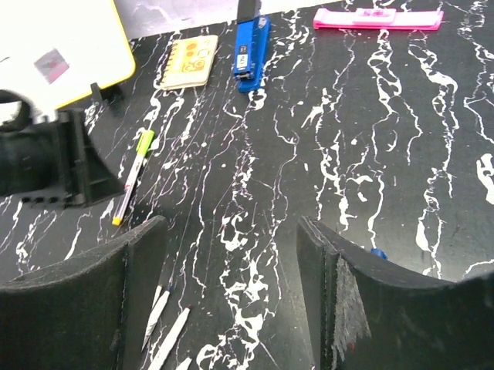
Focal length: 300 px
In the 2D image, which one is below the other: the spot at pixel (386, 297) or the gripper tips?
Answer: The spot at pixel (386, 297).
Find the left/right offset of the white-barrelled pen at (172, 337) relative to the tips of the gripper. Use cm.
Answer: Left: 6.5 cm.
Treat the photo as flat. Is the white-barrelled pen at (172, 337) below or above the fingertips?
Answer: Below.
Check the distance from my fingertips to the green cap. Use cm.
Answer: 32.4 cm.
